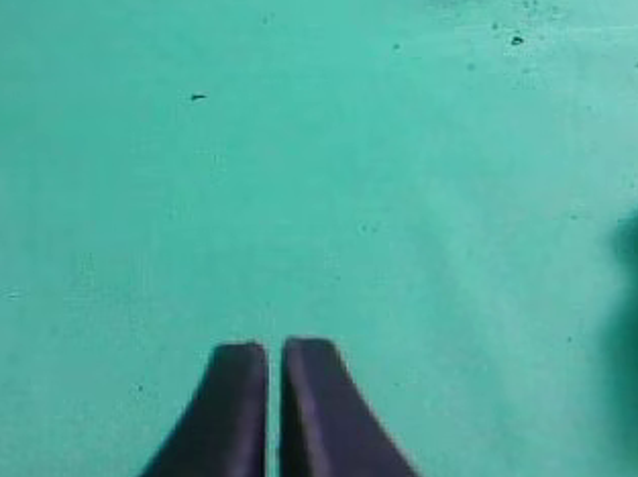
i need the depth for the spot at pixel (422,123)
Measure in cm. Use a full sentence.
Relative to the camera, the spot at pixel (422,123) sits at a depth of 37.1 centimeters.
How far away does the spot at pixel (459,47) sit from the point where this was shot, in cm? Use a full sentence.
The z-distance from the camera to the spot at pixel (459,47) is 40.5 centimeters.
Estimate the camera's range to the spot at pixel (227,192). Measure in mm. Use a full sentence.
From where the picture was taken, the spot at pixel (227,192) is about 347 millimeters away.
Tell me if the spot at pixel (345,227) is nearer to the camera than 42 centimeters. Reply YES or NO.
YES
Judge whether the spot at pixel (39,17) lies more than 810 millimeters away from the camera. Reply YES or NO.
NO
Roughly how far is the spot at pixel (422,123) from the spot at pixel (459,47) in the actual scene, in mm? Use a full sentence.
The estimated distance from the spot at pixel (459,47) to the spot at pixel (422,123) is 52 millimeters.
